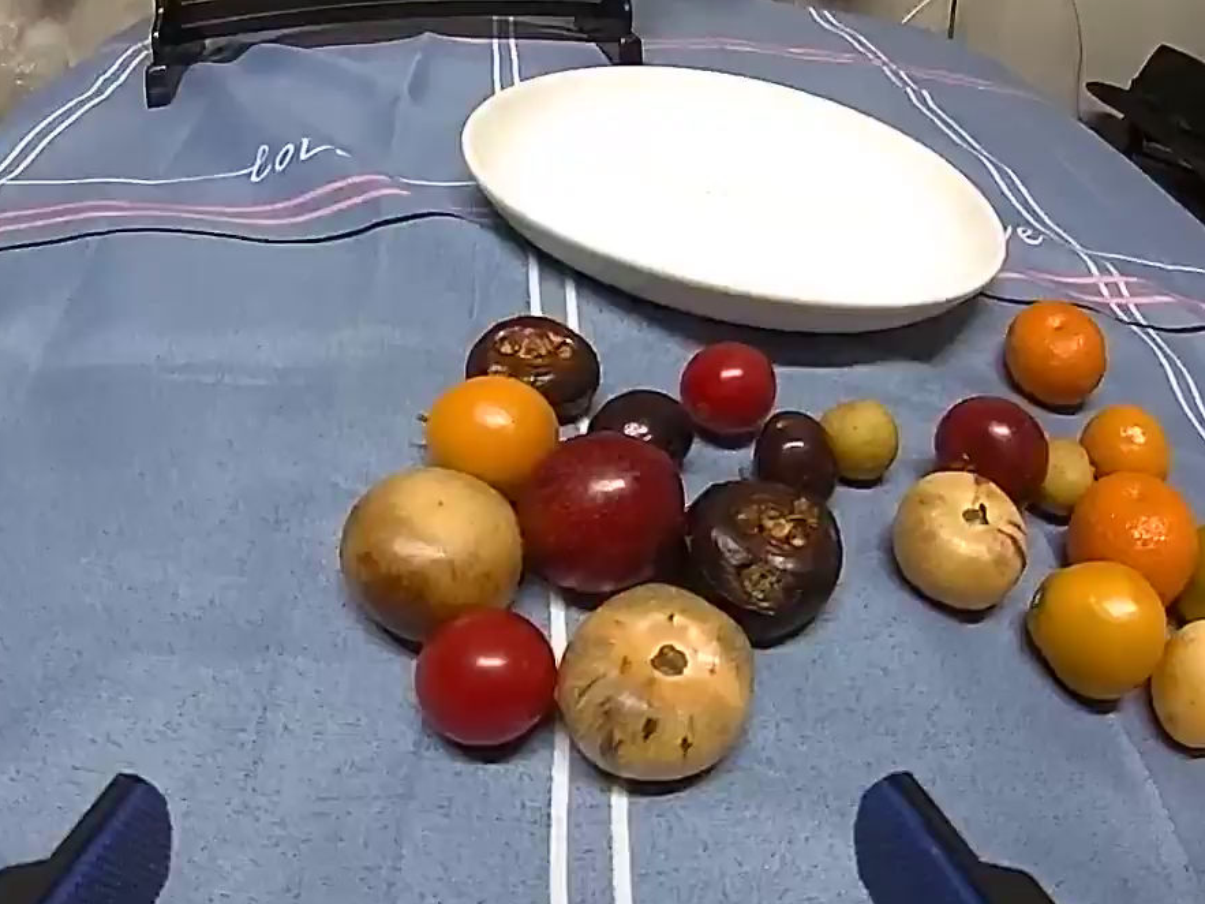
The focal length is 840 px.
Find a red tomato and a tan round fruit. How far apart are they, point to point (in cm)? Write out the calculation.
Red tomato: at (482, 667), depth ≈ 17.5 cm
Tan round fruit: at (657, 673), depth ≈ 17.4 cm
Gap across the image ≈ 3.7 cm
Depth gap = 17.5 - 17.4 = 0.1 cm
Total distance = sqrt(gap across the image^2 + depth gap^2) = sqrt(3.7^2 + 0.1^2) = 3.7 cm
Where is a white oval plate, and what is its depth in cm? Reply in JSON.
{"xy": [702, 193], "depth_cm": 37.6}
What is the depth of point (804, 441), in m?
0.231
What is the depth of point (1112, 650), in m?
0.180
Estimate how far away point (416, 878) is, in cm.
16.4
